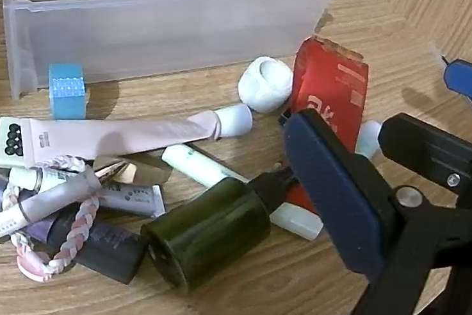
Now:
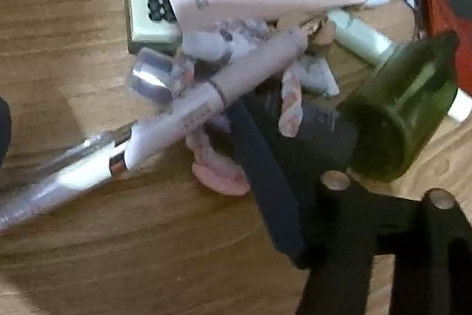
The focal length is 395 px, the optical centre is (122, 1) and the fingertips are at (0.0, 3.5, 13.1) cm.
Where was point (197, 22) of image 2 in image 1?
[38, 157]
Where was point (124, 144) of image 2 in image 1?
out of view
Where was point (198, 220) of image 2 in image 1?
[21, 293]
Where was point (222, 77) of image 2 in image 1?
[28, 202]
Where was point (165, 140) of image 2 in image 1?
out of view
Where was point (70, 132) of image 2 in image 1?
out of view
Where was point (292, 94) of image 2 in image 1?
[84, 219]
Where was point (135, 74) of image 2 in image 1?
out of view
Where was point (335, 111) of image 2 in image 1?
[132, 233]
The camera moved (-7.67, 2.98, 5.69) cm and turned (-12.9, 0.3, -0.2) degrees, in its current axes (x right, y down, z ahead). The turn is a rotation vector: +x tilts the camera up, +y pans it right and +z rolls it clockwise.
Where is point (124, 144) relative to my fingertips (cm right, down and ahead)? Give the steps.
In image 1: out of view, so can't triangulate
Estimated depth ≈ 11.3 cm
Right of the camera ≈ 0.1 cm
Down from the camera ≈ 4.3 cm
From the fingertips = (right, down, depth) − fingertips = (0.1, 4.3, 11.3) − (0.0, 3.5, 13.1) = (0.1, 0.8, -1.8) cm
Is that point where the fingertips would close? yes
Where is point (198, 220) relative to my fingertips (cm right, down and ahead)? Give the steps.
In image 1: (21, 293)
Lens distortion: too large to triangulate
Estimated depth ≈ 12.0 cm
Right of the camera ≈ 2.6 cm
Down from the camera ≈ 7.6 cm
From the fingertips = (right, down, depth) − fingertips = (2.6, 7.6, 12.0) − (0.0, 3.5, 13.1) = (2.6, 4.1, -1.1) cm
Is that point where the fingertips would close? no
